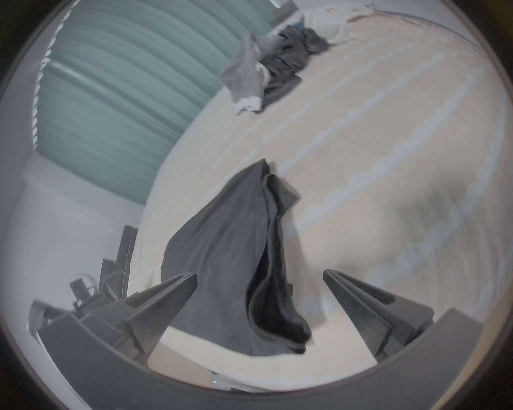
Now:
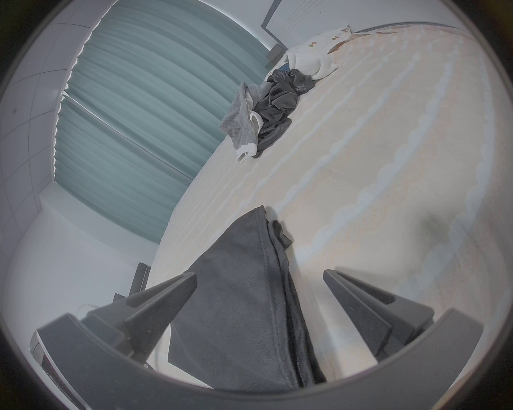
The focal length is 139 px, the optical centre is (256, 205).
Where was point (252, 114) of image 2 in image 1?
[258, 65]
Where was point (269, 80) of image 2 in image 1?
[281, 34]
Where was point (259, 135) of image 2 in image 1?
[265, 89]
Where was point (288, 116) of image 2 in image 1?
[297, 74]
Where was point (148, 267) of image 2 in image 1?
[135, 230]
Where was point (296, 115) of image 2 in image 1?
[307, 75]
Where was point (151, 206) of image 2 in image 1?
[136, 167]
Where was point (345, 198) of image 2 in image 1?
[361, 163]
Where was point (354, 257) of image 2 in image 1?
[367, 220]
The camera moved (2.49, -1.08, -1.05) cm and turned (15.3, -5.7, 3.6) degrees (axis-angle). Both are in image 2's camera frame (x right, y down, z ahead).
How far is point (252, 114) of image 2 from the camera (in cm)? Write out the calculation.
In image 1: (258, 65)
Lens distortion: too large to triangulate
Depth ≈ 29.0 cm
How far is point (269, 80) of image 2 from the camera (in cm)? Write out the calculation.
In image 1: (281, 34)
Lens distortion: too large to triangulate
Depth ≈ 32.5 cm
